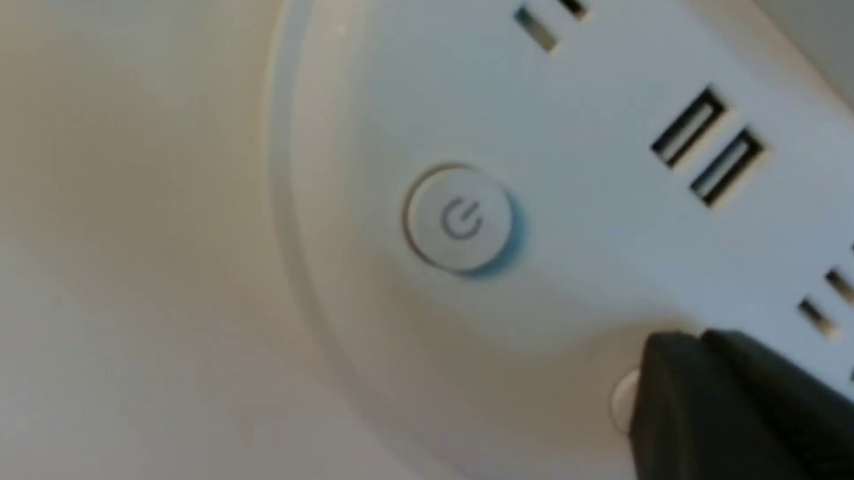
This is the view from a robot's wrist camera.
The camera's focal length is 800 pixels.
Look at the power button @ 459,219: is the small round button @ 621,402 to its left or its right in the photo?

right

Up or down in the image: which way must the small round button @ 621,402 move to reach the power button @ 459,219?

up

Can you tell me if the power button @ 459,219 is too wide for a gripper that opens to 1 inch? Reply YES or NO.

NO

